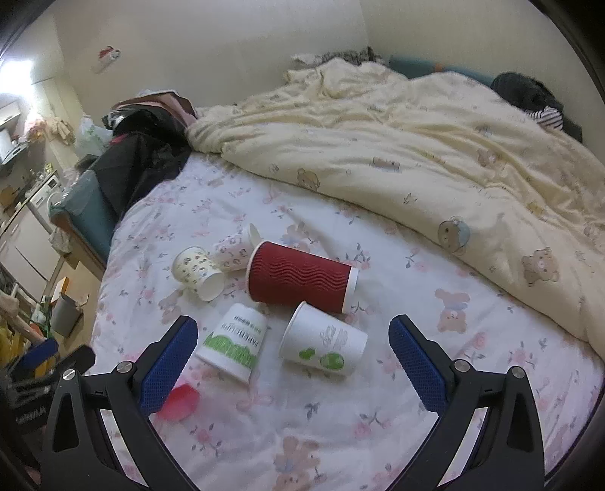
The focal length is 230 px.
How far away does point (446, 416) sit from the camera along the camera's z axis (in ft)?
0.14

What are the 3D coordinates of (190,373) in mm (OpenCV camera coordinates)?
(-140, 168, 265)

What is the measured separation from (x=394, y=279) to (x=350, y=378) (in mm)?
142

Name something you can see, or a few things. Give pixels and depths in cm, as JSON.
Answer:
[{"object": "cream bear-print duvet", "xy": [416, 151], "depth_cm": 39.1}, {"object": "pale pink patterned cup", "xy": [235, 251], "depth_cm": 34.2}, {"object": "floral sheet", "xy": [340, 434], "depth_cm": 18.9}, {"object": "paper cup", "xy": [323, 346], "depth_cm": 21.7}, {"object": "cream patterned cup", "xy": [197, 272], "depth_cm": 32.0}, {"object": "red ribbed cup", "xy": [301, 281], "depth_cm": 27.2}]

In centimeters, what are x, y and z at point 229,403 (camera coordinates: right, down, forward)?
(-7.8, 18.8, 23.4)

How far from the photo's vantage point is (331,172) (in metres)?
0.40

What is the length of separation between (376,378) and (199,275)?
0.889ft

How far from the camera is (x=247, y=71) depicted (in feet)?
3.60

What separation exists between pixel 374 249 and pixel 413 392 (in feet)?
0.68

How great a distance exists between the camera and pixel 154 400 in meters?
0.06

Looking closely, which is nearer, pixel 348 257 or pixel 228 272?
pixel 348 257

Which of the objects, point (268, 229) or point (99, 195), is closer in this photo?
point (268, 229)

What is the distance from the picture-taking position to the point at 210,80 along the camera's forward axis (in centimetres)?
108.2

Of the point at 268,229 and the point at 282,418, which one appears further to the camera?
the point at 268,229

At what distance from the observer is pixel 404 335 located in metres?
0.09

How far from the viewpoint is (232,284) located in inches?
14.38

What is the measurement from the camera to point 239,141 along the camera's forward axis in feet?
1.93

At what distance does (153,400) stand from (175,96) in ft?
4.32
